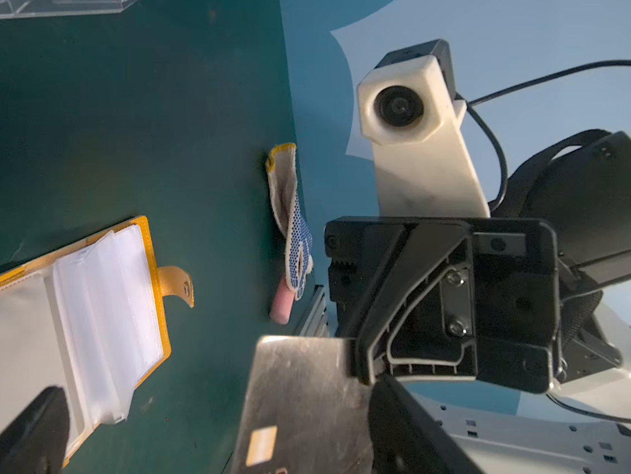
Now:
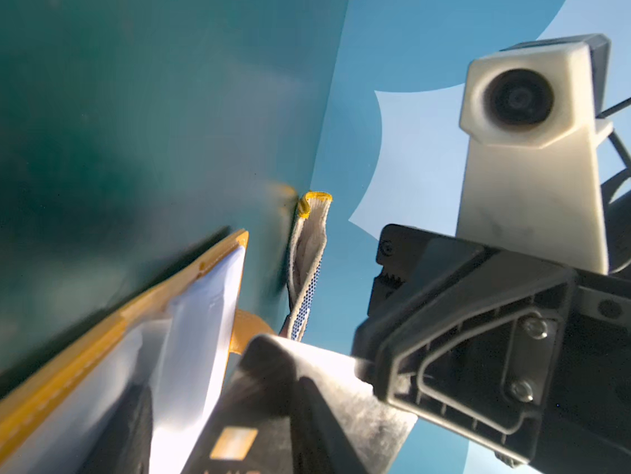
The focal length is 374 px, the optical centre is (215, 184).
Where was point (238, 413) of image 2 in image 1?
moved
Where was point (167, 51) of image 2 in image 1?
[10, 142]
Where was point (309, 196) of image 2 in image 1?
[274, 151]
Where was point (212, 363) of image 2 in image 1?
[138, 281]
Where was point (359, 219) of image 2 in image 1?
[352, 148]
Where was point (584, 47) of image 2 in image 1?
moved
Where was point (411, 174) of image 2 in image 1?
hidden
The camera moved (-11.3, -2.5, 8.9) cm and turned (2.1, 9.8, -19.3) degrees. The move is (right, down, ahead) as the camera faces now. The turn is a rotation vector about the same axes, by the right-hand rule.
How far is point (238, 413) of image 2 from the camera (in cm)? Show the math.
In image 1: it moved, so can't triangulate
Depth by eye ≈ 10.0 cm
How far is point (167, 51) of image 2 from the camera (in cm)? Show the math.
In image 1: (10, 142)
Lens distortion: small, but non-square pixels can throw off triangulation
Depth by eye ≈ 8.3 cm
